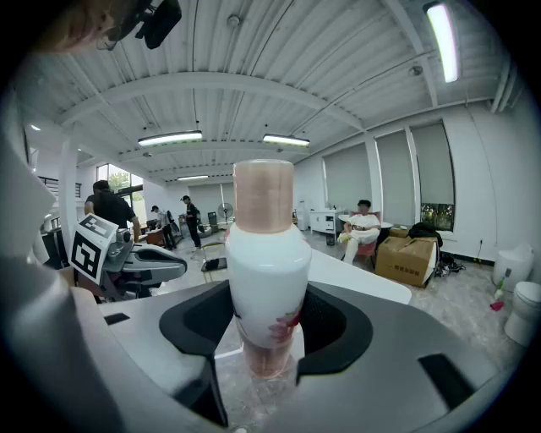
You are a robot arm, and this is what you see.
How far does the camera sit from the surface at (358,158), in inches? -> Roughly 110.1 inches.
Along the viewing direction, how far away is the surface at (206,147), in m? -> Roughly 2.619 metres.
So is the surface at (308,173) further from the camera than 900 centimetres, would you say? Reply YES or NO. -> NO.
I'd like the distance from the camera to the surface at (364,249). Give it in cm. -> Roughly 174.3 centimetres.
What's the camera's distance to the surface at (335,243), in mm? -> Roughly 2951 millimetres.
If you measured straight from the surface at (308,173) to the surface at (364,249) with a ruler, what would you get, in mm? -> Roughly 3352 millimetres.
